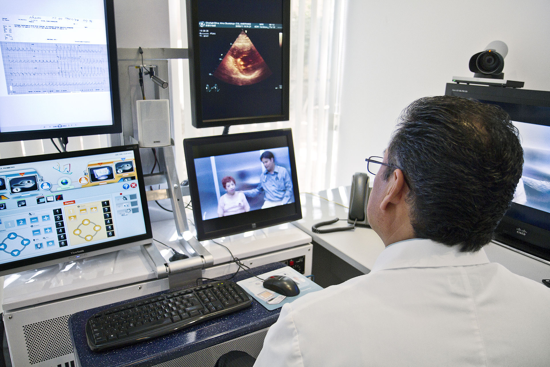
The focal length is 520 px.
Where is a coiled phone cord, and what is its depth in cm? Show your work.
Pixel: (331, 230)
Endpoints: (311, 228), (355, 225)
Apparent span = sqrt((355 - 311)**2 + (228 - 225)**2) = 44 px
True span ~ 15.3 cm
Distance from the camera = focal length * true span / apparent span = 520 * 15.3 / 44 = 180.8 cm
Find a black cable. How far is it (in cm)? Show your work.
Pixel: (237, 261)
Endpoints: (211, 239), (262, 280)
Apparent span = sqrt((262 - 211)**2 + (280 - 239)**2) = 65 px
True span ~ 20.6 cm
Distance from the camera = focal length * true span / apparent span = 520 * 20.6 / 65 = 164.8 cm
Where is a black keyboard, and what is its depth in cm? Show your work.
Pixel: (163, 313)
Endpoints: (86, 335), (246, 292)
Apparent span = sqrt((246 - 86)**2 + (335 - 292)**2) = 166 px
True span ~ 43.3 cm
Distance from the camera = focal length * true span / apparent span = 520 * 43.3 / 166 = 135.6 cm
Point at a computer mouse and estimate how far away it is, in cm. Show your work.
Pixel: (282, 285)
Endpoints: (263, 280), (299, 290)
Apparent span = sqrt((299 - 263)**2 + (290 - 280)**2) = 37 px
True span ~ 10.6 cm
Distance from the camera = focal length * true span / apparent span = 520 * 10.6 / 37 = 149.0 cm
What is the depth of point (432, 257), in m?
1.02
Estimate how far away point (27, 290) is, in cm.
140.7
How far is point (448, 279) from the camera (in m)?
1.00
